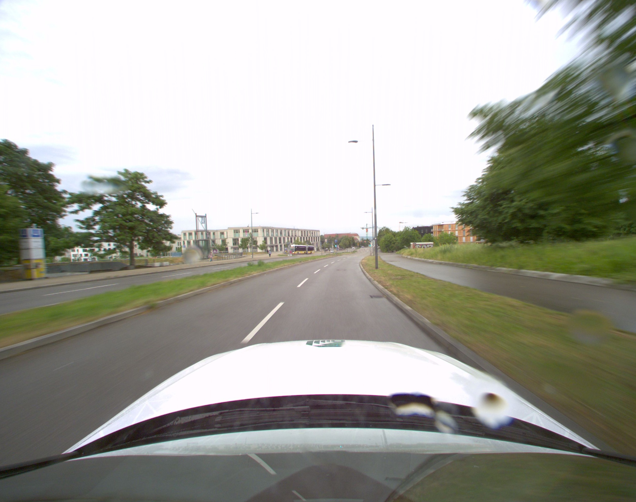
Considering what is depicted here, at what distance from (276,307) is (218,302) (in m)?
1.98

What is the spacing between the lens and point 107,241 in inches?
1028

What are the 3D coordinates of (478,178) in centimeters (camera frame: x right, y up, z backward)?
(186, 84, -282)

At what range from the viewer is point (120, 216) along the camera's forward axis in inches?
1007

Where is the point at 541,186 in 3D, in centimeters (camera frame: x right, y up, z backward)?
(214, 60, -232)

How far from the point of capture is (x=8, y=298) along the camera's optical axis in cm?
893

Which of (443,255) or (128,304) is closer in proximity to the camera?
(128,304)

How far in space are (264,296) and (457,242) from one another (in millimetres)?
20160

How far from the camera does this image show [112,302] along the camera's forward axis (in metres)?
6.51

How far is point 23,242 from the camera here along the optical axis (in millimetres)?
17309

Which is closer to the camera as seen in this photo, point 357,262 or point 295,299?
point 295,299

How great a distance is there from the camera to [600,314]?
4.48m

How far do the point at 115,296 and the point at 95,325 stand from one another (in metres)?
2.66

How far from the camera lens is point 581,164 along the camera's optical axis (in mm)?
2682

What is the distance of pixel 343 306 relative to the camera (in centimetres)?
652

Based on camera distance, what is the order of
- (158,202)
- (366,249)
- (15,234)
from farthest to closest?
(366,249) → (158,202) → (15,234)

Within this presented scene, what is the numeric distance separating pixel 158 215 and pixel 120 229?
5.33 m

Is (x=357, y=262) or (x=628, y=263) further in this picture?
(x=357, y=262)

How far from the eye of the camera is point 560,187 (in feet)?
7.17

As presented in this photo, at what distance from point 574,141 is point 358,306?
5.15 m

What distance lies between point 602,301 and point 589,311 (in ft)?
3.72

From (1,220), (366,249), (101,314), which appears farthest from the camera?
(366,249)

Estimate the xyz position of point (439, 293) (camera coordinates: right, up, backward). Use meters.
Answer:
(3.59, -1.32, -7.30)
